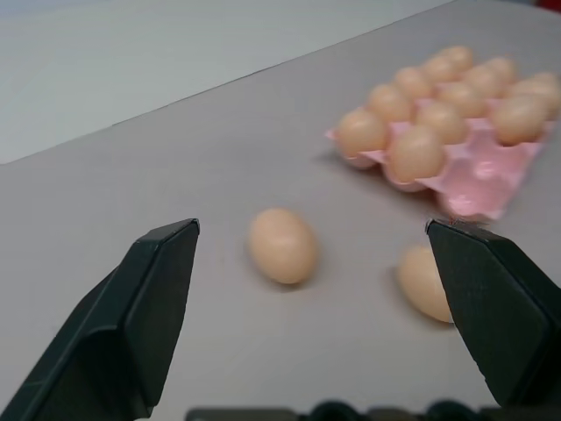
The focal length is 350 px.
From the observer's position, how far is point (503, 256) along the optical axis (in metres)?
0.072

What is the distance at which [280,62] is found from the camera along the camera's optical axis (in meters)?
0.422

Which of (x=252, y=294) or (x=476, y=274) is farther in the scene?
(x=252, y=294)

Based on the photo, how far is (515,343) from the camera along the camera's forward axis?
0.066 metres

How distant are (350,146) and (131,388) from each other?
8.77 inches

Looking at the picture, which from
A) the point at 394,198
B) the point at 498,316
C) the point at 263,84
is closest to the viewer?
the point at 498,316

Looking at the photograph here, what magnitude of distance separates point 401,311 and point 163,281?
0.154m

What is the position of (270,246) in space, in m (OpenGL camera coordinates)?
(-0.006, -0.018, -0.186)

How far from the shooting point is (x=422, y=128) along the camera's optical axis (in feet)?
0.800

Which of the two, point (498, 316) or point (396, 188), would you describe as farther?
point (396, 188)

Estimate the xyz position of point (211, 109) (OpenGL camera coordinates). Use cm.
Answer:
(-6.9, 10.2, -33.9)

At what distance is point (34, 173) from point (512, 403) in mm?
319

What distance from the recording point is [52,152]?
28.6 centimetres

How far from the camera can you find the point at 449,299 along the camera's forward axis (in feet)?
0.294

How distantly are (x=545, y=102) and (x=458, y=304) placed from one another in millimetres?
288

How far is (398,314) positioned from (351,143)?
4.98 inches

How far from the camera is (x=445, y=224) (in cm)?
9.3

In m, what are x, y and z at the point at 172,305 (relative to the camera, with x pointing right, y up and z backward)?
(-0.025, -0.021, -0.078)

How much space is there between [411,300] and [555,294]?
12.9cm

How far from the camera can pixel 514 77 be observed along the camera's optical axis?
13.38 inches

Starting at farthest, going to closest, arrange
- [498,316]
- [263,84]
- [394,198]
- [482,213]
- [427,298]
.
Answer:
1. [263,84]
2. [394,198]
3. [482,213]
4. [427,298]
5. [498,316]

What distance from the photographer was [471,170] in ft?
0.814

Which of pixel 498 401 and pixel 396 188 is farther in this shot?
pixel 396 188
